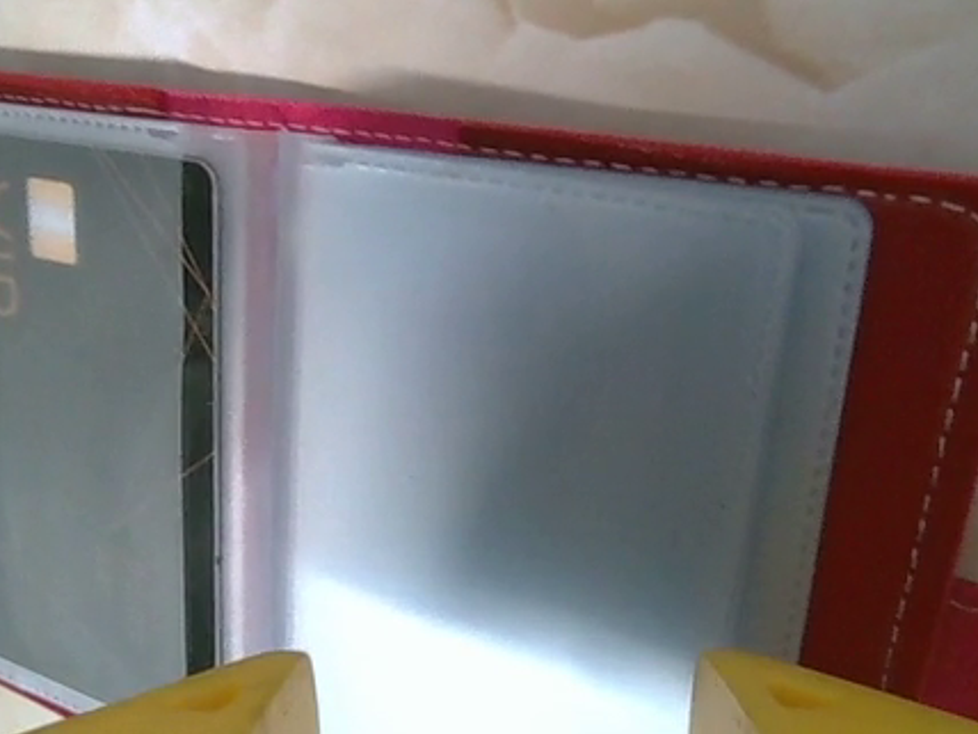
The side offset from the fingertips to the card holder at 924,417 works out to 4 centimetres to the right.
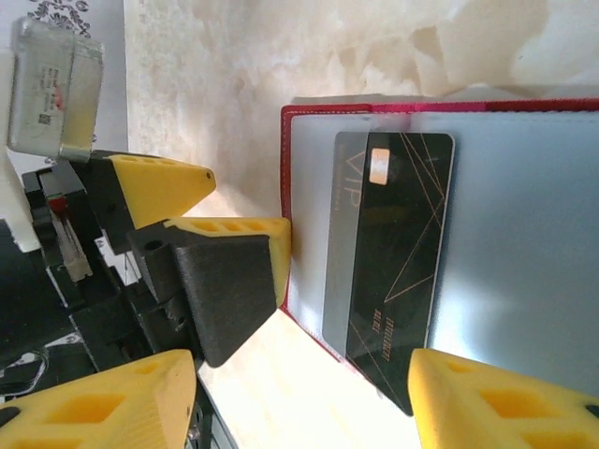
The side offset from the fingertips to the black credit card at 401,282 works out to 3 centimetres to the right.
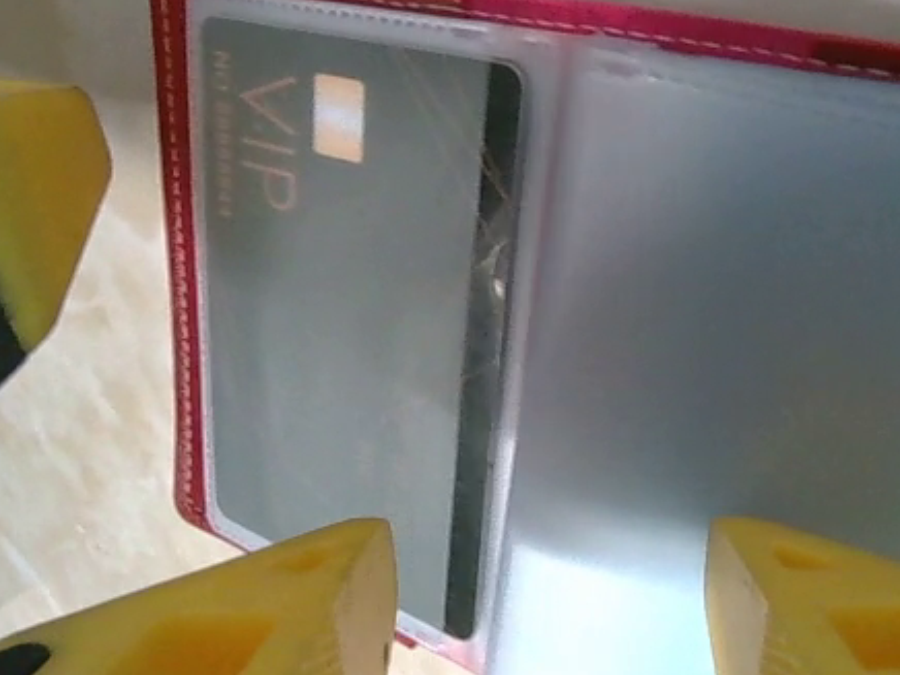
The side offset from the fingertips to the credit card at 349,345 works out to 3 centimetres to the left.
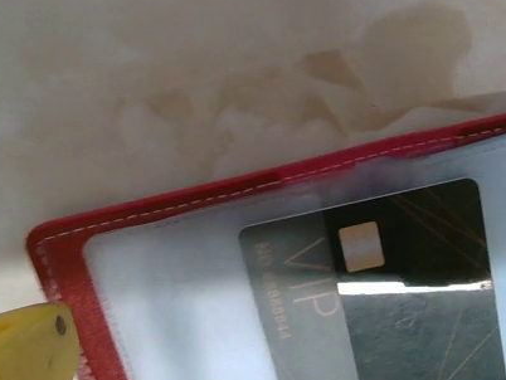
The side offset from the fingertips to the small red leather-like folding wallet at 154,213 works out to 3 centimetres to the left.
